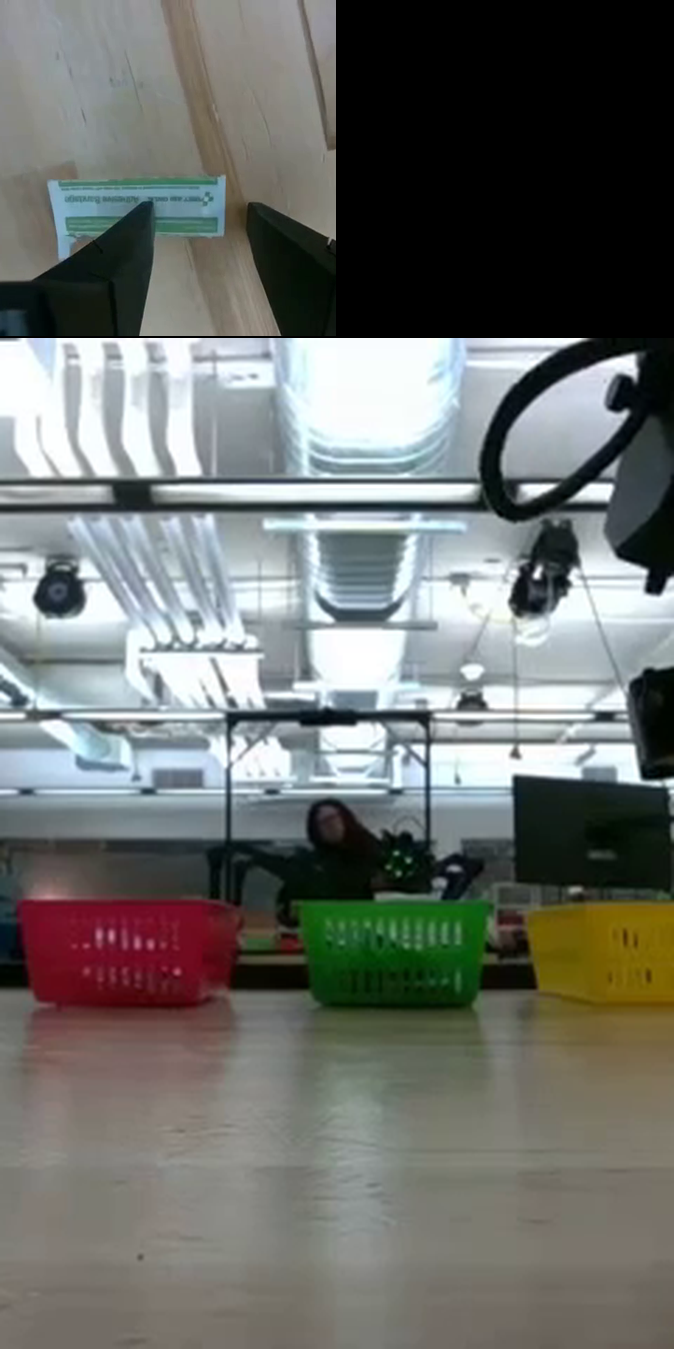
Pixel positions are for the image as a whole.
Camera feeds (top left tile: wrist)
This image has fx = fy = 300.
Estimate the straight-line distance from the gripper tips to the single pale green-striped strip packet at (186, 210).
The Euclidean distance from the gripper fingertips to the single pale green-striped strip packet at (186, 210) is 16 millimetres.
